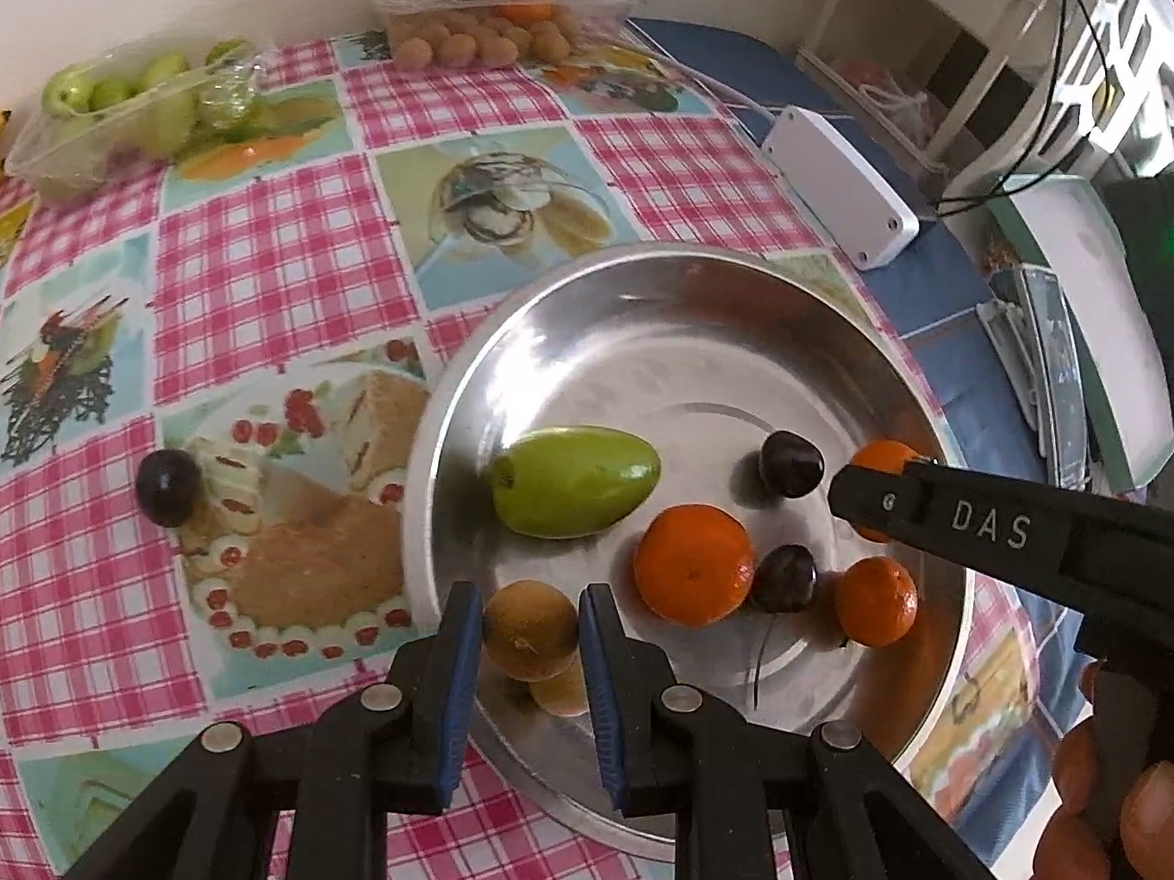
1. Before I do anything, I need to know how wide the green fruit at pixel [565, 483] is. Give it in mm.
34 millimeters
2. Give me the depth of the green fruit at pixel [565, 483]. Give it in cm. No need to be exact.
16 centimeters
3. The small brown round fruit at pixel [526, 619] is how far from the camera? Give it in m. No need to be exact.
0.12 meters
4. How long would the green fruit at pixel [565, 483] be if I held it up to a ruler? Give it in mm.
54 millimeters
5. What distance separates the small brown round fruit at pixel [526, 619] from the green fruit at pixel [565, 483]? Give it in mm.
51 millimeters
